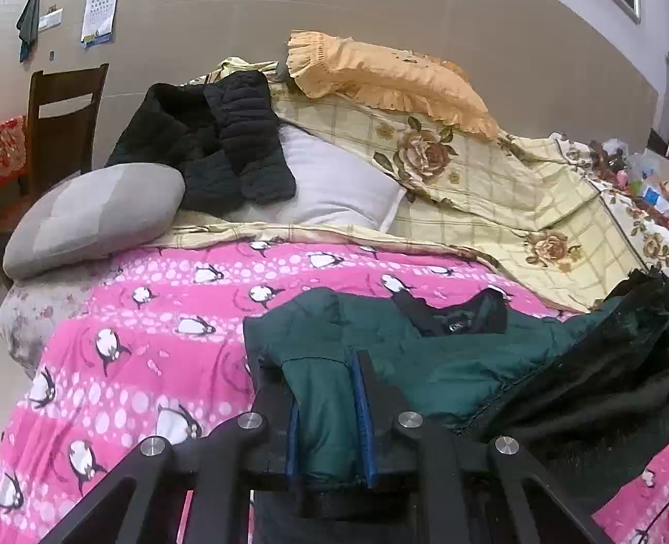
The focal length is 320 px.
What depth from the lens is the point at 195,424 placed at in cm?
27.8

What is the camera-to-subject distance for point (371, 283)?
457 millimetres

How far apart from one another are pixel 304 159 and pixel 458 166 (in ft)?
1.62

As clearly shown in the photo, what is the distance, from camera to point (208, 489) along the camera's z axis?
51 millimetres

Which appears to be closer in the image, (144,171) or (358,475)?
(358,475)

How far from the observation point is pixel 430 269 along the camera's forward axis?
1.695 ft

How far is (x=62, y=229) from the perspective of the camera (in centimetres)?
43.2

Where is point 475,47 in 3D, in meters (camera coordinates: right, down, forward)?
(0.589, -0.940, 0.987)

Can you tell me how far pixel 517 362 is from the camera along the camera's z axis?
0.413ft

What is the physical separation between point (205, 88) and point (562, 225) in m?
1.24

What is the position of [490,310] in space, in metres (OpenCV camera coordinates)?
(0.216, 0.052, 0.403)

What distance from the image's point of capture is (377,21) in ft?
3.10

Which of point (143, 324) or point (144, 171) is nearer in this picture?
point (143, 324)

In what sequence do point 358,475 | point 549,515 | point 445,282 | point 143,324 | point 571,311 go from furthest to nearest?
1. point 571,311
2. point 445,282
3. point 143,324
4. point 358,475
5. point 549,515

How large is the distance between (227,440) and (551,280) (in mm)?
1001

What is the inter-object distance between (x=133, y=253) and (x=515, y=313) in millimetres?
655

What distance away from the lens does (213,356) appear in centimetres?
32.8
